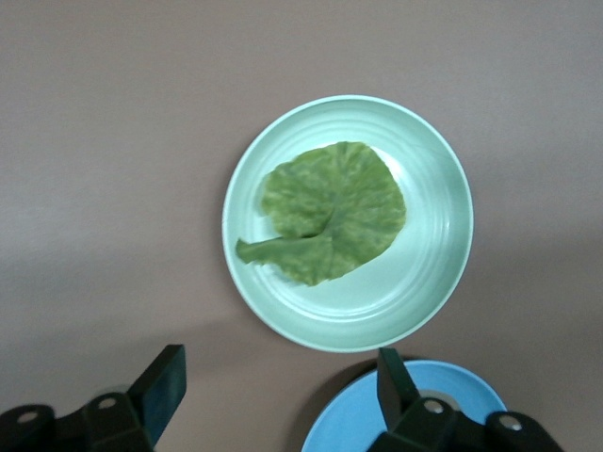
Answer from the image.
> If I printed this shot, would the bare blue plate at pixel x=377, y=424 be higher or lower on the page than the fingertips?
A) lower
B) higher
A) lower
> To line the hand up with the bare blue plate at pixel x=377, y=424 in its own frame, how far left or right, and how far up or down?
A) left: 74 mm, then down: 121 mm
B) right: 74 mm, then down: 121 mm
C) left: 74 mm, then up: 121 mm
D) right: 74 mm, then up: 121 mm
B) right: 74 mm, then down: 121 mm
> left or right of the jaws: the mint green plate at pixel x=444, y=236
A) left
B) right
B) right
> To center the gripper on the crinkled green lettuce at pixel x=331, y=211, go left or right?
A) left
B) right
B) right
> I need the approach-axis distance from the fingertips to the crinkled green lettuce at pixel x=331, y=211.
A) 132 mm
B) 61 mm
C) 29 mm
A) 132 mm
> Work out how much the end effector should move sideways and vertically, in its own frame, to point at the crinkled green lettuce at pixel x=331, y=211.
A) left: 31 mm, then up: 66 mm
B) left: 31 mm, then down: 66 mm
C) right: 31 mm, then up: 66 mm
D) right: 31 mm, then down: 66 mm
C) right: 31 mm, then up: 66 mm
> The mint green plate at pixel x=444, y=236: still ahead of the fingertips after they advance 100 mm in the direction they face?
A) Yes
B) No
A) Yes
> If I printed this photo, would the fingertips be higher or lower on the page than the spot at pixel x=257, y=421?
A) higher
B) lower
A) higher
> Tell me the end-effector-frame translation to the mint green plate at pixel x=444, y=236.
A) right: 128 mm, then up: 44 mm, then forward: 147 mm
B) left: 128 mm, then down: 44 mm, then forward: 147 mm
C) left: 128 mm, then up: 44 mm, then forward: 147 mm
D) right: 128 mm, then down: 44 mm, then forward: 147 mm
A) right: 128 mm, then up: 44 mm, then forward: 147 mm
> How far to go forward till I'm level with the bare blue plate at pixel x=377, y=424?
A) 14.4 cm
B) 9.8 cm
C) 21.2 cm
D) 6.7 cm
A) 14.4 cm
